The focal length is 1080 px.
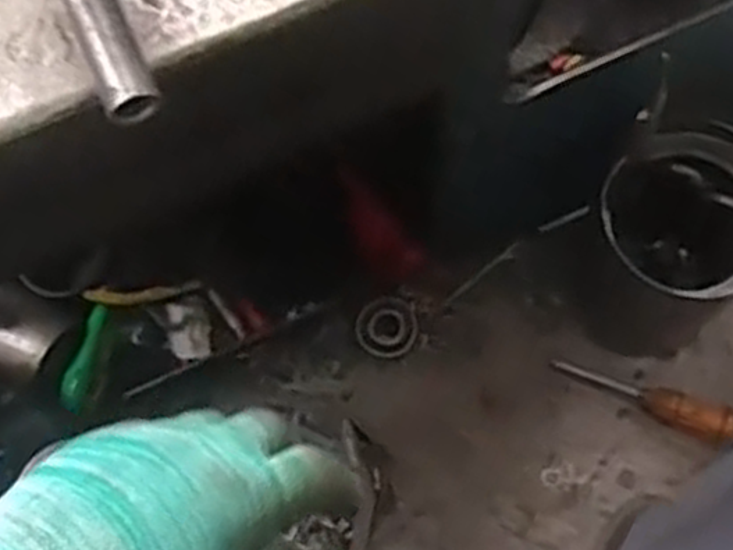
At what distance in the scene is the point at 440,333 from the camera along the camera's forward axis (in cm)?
82.8

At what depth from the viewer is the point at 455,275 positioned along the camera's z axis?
2.747 ft

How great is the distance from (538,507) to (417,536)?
92 millimetres

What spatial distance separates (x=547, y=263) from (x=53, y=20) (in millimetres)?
500

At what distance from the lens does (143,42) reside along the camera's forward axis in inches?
16.71

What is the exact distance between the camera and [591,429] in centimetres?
81.2

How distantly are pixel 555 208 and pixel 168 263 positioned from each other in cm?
29.7

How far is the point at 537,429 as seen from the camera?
0.82 meters

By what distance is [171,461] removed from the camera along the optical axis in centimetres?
37.8

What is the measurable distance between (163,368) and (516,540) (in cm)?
29.1

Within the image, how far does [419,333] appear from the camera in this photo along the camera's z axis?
825 mm

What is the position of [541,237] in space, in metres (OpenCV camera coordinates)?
(0.136, -0.028, 0.840)

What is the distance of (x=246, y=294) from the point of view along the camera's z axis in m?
0.84

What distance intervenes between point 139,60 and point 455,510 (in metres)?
0.49

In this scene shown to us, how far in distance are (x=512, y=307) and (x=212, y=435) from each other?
47.5cm

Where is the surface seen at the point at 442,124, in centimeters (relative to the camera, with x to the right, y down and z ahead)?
(4.4, -8.5, 61.9)

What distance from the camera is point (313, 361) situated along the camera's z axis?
829 mm

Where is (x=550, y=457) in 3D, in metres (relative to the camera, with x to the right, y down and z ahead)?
(0.138, 0.137, 0.810)
